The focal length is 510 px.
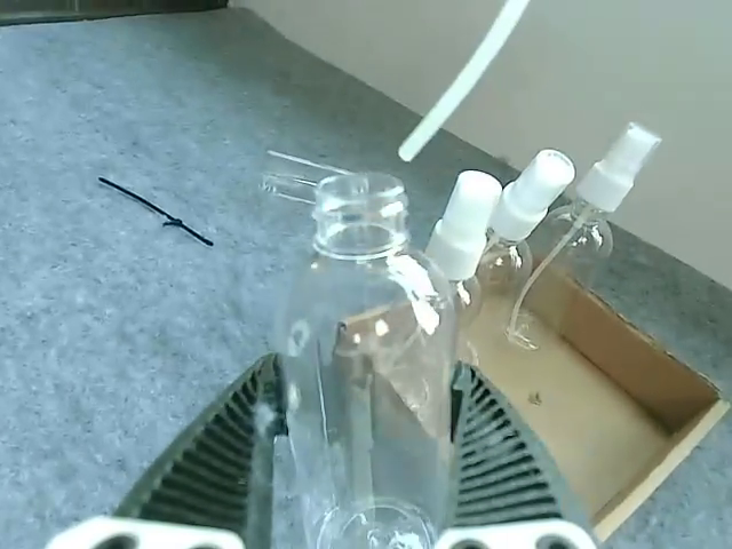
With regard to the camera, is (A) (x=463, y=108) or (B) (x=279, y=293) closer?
(B) (x=279, y=293)

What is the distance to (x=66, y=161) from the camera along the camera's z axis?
388 mm

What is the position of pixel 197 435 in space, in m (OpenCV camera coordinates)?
(-0.033, 0.029, 0.093)

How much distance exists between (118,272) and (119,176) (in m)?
0.11

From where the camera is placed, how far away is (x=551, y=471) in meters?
0.09

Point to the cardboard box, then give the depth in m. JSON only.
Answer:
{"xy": [658, 364], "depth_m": 0.301}

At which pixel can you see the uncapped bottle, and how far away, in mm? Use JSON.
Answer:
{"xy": [366, 310], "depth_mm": 105}

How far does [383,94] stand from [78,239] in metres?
0.37

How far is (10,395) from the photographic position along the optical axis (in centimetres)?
24.9

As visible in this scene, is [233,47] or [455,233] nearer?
[455,233]

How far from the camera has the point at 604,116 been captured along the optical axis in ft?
1.46

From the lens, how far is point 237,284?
328mm

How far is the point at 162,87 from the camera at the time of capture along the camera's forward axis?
49.9 centimetres

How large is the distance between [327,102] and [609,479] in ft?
1.42

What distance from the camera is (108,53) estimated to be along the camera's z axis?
53.1cm

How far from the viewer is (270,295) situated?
0.33 meters

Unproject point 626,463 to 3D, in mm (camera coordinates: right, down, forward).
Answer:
(134, 103, 282)

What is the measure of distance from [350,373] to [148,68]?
527mm

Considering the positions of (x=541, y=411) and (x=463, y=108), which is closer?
(x=541, y=411)
